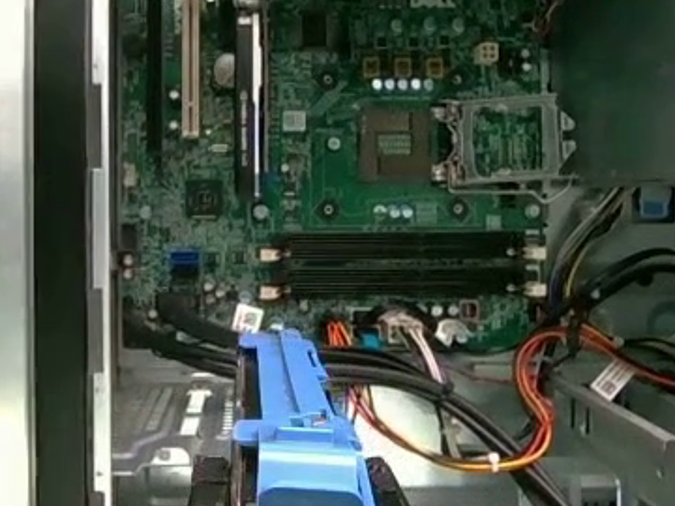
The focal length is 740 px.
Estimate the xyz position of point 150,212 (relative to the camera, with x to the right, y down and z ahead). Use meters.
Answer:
(-0.106, -0.023, 0.414)

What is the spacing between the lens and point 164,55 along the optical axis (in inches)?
16.10

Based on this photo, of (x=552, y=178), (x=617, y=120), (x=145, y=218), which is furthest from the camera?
(x=552, y=178)

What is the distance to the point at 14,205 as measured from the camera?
423 mm

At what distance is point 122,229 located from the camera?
1.342 ft

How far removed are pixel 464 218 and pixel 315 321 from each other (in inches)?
4.10

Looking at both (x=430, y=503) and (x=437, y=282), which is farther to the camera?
(x=430, y=503)

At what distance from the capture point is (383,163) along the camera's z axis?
42.9cm

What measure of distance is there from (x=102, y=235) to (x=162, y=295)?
138 millimetres

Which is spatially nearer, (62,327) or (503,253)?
(62,327)

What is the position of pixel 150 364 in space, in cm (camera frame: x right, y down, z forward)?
(-11.0, 6.5, 43.2)

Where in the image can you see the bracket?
(299, 441)

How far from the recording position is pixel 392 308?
0.42m

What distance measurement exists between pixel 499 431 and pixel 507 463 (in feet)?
0.06

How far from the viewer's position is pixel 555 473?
409mm

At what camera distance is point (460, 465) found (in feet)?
1.19

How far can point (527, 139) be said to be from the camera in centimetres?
44.0

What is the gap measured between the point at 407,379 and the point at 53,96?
216 millimetres
